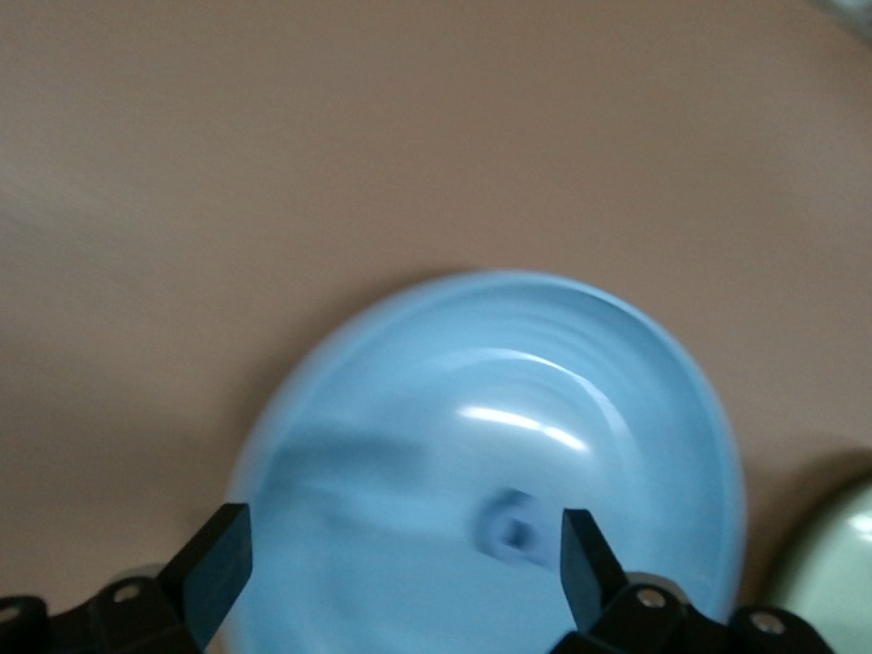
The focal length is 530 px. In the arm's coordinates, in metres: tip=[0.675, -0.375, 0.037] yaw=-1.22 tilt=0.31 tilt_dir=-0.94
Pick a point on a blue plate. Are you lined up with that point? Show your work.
Blue plate: pixel (410, 470)
Going straight down, the gripper lands at: (385, 498)
Gap right in the image ≈ 0.010 m
Gap up in the image ≈ 0.010 m
Image right, in the arm's axes = (cos(yaw), sin(yaw)) = (cos(-1.22), sin(-1.22)) = (0.344, -0.939)
Image up, in the arm's axes = (-sin(yaw), cos(yaw)) = (0.939, 0.344)
Move = gap right × image right + gap up × image up = 0.010 × (0.344, -0.939) + 0.010 × (0.939, 0.344) = (0.013, -0.006) m
New position = tip + move = (0.675, -0.375) + (0.013, -0.006) = (0.688, -0.381) m
Distance to move = √(0.013² + (-0.006)²) = 0.014 m
Lined up (within 0.02 m)? 0.014 < 0.02, so yes
